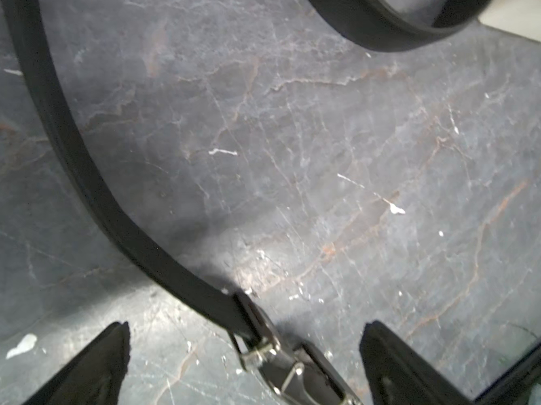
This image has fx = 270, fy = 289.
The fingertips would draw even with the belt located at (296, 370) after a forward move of 0.8 centimetres.
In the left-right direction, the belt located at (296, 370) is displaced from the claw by 2.3 centimetres to the right.
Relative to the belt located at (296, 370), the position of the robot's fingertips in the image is higher.
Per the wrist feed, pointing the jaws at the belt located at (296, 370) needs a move down.
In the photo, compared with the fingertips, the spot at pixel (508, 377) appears lower.
